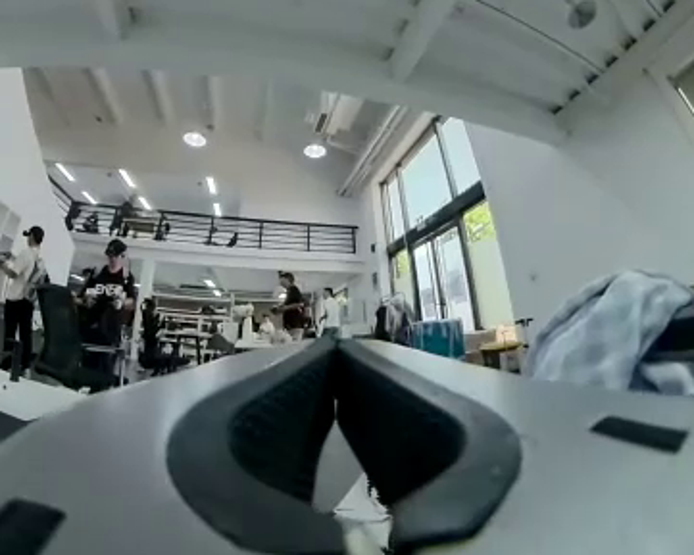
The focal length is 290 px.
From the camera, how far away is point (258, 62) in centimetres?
139.9

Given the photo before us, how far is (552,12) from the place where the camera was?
1.229m

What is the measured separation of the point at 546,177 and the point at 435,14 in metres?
2.285

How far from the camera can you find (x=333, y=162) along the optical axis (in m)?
6.933

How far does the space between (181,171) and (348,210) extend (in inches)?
164.67

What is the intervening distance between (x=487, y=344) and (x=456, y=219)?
2165mm

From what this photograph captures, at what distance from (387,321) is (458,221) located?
99.12 inches

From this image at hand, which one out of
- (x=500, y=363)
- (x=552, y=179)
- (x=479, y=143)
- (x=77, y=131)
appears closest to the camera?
(x=552, y=179)

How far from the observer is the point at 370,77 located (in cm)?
162.4

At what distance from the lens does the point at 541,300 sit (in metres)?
2.982

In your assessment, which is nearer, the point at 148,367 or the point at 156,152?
the point at 148,367

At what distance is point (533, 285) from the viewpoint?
305.6 cm

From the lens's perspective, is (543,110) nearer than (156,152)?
Yes

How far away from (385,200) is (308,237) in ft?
6.708

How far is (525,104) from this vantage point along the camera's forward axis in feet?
7.102

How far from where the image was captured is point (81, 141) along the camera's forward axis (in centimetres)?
509.7

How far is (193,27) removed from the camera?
1259mm

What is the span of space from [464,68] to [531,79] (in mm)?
699

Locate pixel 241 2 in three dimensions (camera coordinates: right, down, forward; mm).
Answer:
(-645, -1614, 1168)

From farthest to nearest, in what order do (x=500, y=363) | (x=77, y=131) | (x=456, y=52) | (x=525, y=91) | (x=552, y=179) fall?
1. (x=77, y=131)
2. (x=500, y=363)
3. (x=552, y=179)
4. (x=525, y=91)
5. (x=456, y=52)

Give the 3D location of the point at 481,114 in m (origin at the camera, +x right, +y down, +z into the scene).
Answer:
(1.132, -1.271, 1.998)

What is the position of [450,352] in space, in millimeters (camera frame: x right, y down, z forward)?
(1119, 846, 3193)

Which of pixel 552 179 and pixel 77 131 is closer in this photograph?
pixel 552 179
